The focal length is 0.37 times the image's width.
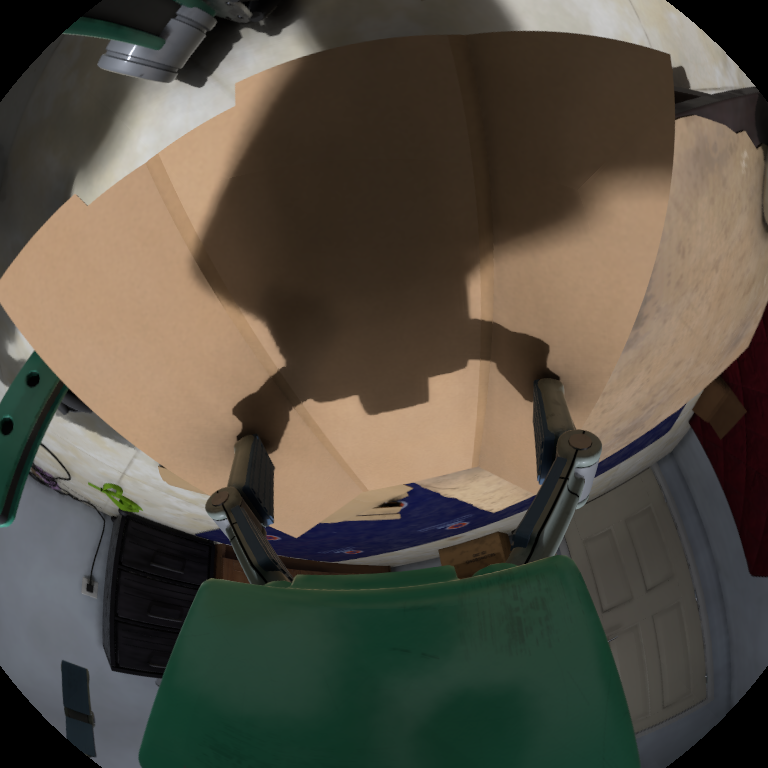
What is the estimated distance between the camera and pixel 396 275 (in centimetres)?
9.3

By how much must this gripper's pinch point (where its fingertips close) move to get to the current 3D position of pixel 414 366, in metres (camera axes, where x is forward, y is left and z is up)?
(0.001, -0.009, 0.029)

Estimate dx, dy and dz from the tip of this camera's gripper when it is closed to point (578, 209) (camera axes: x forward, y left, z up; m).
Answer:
(-0.068, -0.051, 0.070)

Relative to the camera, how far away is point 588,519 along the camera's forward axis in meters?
1.462

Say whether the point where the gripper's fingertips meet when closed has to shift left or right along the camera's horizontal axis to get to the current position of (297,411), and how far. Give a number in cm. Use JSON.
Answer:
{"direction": "left", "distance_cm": 4.8}

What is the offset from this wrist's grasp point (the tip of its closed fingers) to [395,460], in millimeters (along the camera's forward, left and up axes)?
(67, -4, -32)

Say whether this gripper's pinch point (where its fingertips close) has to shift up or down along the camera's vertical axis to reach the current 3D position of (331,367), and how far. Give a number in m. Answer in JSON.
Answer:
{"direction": "up", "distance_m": 0.028}

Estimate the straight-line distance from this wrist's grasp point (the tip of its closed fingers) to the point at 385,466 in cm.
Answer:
8.2

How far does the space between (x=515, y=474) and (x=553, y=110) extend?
21.1 cm

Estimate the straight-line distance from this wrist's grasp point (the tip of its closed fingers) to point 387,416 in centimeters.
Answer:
2.8

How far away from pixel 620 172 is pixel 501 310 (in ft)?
0.230

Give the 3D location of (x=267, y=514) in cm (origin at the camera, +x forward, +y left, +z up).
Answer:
(9.8, 4.6, -5.1)

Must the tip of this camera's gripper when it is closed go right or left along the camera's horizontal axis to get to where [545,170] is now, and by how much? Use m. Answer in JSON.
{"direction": "right", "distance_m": 0.041}

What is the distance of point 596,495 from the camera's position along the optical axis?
56.18 inches

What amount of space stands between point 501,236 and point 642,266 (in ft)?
0.156

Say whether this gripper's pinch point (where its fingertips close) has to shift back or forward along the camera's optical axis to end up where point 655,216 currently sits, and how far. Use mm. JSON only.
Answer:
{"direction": "back", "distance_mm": 84}

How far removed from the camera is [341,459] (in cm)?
18.2

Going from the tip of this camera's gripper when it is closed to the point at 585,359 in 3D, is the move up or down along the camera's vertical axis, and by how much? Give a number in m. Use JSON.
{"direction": "up", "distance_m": 0.030}

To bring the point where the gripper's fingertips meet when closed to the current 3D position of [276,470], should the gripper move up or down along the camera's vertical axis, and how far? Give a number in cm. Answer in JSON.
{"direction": "down", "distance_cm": 3.0}

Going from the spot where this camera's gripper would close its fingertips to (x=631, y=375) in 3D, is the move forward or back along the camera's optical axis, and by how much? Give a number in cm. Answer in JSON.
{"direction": "forward", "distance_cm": 3.5}
